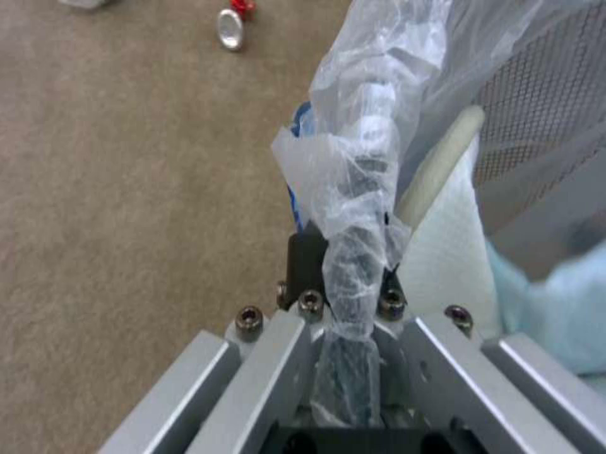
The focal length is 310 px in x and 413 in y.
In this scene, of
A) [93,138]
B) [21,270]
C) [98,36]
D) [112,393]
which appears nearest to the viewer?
[112,393]

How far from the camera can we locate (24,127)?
0.472 m

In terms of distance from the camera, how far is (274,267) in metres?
0.443

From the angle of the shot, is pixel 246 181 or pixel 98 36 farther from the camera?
pixel 98 36

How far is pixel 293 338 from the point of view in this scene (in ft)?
0.280

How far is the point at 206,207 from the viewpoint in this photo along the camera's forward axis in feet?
1.521

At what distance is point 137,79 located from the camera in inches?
20.90

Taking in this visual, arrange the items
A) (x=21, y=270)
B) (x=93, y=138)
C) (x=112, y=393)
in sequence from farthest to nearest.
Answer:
(x=93, y=138) → (x=21, y=270) → (x=112, y=393)

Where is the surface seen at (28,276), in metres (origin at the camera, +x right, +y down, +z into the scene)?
(-0.360, 0.047, 0.398)

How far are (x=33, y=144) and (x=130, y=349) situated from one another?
0.978ft

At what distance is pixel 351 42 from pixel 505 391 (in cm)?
10.1

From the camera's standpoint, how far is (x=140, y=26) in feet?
1.883

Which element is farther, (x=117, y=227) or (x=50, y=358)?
(x=117, y=227)

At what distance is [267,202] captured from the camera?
479mm

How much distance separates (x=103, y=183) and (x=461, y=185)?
49.0cm

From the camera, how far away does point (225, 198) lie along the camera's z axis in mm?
472

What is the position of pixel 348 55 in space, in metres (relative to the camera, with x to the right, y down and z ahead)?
(0.017, -0.051, 0.120)

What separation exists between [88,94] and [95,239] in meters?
0.207

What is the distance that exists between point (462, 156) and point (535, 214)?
103 mm

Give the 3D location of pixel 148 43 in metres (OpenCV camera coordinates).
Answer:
(-0.285, -0.256, 0.561)

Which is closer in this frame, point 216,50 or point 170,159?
point 170,159

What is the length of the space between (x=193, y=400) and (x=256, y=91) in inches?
20.95

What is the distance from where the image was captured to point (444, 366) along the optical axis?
0.078 m
